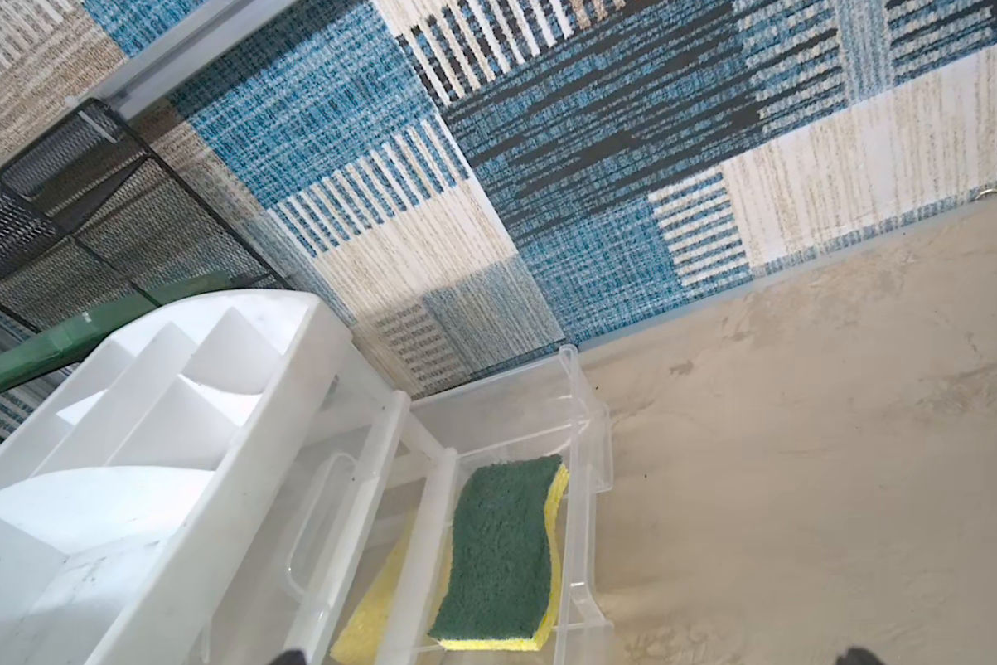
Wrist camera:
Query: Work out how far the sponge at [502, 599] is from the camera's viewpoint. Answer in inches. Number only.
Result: 12.3
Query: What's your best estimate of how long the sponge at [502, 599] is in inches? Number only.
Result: 4.3
